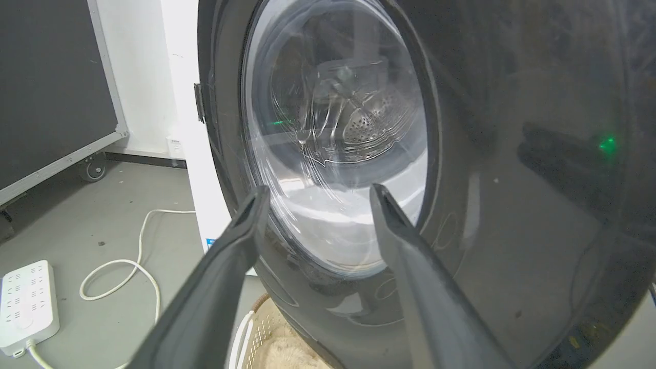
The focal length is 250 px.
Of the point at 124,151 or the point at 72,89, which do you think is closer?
the point at 72,89

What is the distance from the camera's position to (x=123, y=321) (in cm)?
54.3

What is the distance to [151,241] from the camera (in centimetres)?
75.8

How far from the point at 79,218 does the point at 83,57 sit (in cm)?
56.1

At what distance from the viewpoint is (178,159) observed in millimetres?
1128

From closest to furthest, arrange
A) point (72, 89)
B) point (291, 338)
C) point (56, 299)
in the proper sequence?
point (291, 338) < point (56, 299) < point (72, 89)

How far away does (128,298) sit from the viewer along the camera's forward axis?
0.59 meters

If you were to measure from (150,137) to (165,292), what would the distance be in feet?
2.52

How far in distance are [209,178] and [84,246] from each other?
1.879 feet

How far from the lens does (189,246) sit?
0.75m

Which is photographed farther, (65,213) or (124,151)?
(124,151)

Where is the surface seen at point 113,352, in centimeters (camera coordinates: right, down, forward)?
(-43.6, 35.7, 48.8)

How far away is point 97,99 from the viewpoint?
913 mm

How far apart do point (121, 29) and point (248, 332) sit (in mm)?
1114

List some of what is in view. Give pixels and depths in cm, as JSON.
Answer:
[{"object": "wheeled black case", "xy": [52, 103], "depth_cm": 76.2}]

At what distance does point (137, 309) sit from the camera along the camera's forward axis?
570 mm

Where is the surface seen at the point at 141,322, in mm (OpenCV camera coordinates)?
(-414, 323, 547)

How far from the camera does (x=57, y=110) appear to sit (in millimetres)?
784
